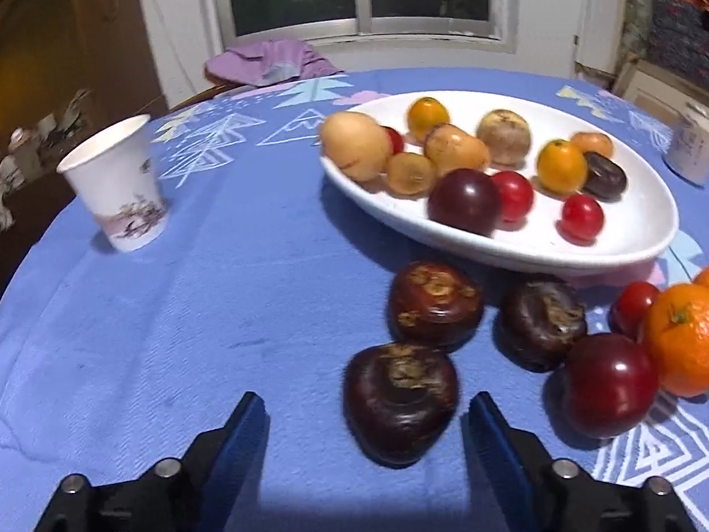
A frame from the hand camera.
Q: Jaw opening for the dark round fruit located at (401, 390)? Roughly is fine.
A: 4 cm
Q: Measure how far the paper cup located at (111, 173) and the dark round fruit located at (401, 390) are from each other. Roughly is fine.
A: 21 cm
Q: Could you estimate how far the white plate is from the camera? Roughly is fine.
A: 18 cm
